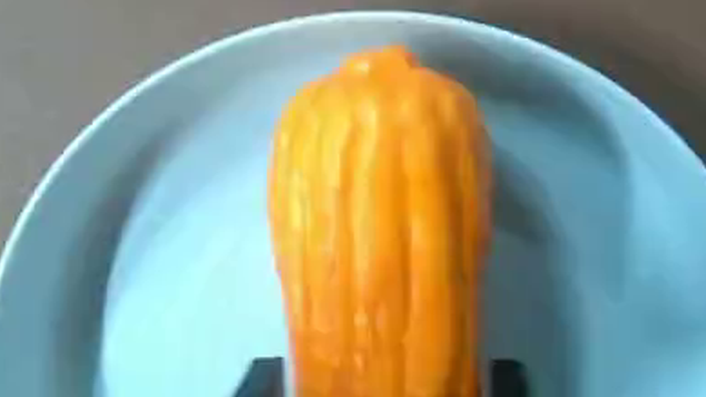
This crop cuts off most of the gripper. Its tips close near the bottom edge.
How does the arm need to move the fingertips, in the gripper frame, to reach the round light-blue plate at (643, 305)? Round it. 6 centimeters to the right; 1 centimeter up; 2 centimeters forward
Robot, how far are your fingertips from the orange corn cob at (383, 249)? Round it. ~5 centimeters
